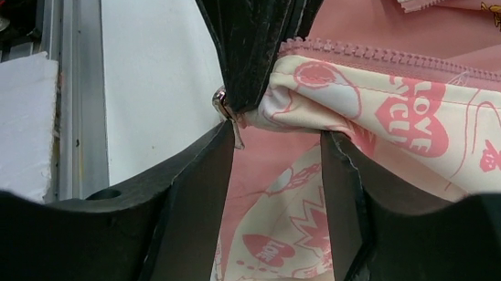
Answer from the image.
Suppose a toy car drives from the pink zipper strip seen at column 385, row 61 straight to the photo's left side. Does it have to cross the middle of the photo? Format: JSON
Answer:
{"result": "yes"}
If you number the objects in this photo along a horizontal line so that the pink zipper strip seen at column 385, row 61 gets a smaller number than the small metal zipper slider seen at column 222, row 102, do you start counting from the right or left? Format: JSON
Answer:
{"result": "right"}
